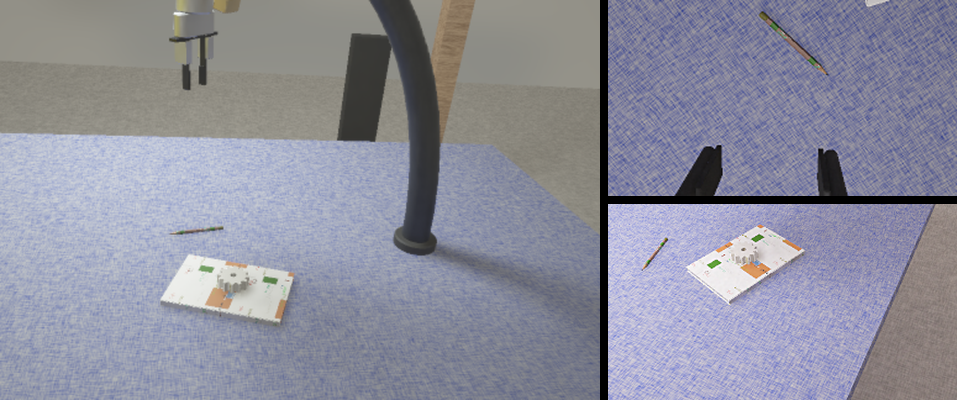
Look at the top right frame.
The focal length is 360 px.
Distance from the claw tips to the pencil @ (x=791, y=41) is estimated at 29.2 cm.
